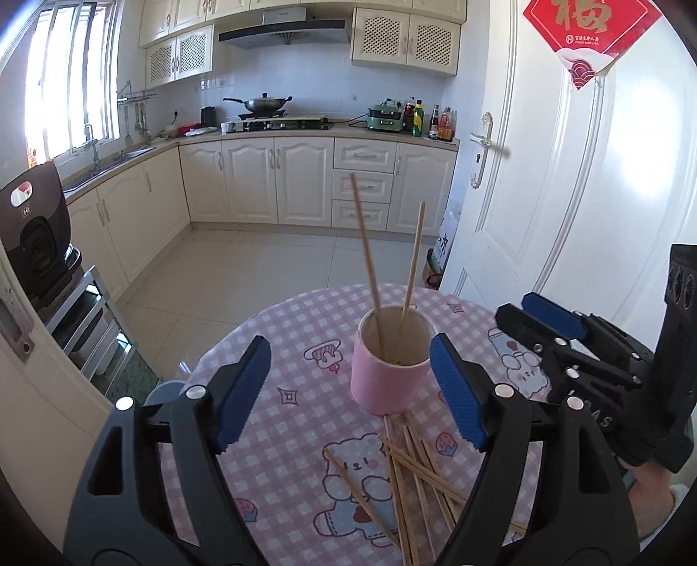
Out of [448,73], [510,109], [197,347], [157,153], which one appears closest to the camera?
[510,109]

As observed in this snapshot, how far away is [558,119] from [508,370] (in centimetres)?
52.0

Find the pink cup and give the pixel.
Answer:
(391, 360)

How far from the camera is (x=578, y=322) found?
0.452 ft

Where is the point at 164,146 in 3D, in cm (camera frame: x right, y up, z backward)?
(-131.8, 86.5, -142.2)

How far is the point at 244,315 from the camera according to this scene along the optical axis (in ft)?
4.269

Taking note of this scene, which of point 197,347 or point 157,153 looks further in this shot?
point 157,153

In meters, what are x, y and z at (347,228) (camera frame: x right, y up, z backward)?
(-0.022, 0.291, -1.971)

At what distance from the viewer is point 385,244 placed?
6.300ft

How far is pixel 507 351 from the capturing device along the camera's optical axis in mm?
353

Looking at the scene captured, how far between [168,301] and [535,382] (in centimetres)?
167.0

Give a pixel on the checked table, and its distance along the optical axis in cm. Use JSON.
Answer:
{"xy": [279, 348], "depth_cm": 34.6}

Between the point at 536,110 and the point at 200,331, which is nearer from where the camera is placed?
the point at 536,110

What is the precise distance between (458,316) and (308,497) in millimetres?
344

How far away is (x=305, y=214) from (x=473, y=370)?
1.919 m

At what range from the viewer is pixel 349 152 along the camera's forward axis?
5.335 ft

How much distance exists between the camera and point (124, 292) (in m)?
1.216

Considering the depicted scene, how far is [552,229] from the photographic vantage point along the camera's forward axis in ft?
1.505

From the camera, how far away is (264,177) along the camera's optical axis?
5.727 ft
